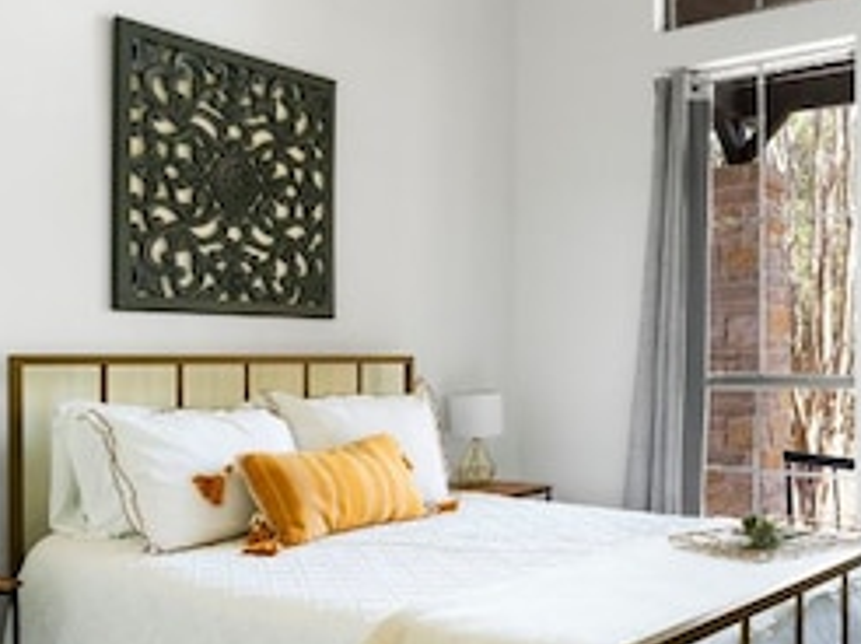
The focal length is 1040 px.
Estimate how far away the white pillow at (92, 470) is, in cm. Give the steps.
Opposite edges: (93, 402), (91, 536)
Actual size ≈ 38.0 cm
Size in the image = √((93 − 91)² + (536 − 402)²) = 134 px
Distance = focal length × actual size ÷ size in the image = 1040 × 38.0 ÷ 134 = 294.9 cm
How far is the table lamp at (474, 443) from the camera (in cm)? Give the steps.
Opposite edges: (474, 390), (478, 485)
Actual size ≈ 40.0 cm
Size in the image = √((478 − 474)² + (485 − 390)²) = 95 px
Distance = focal length × actual size ÷ size in the image = 1040 × 40.0 ÷ 95 = 437.9 cm
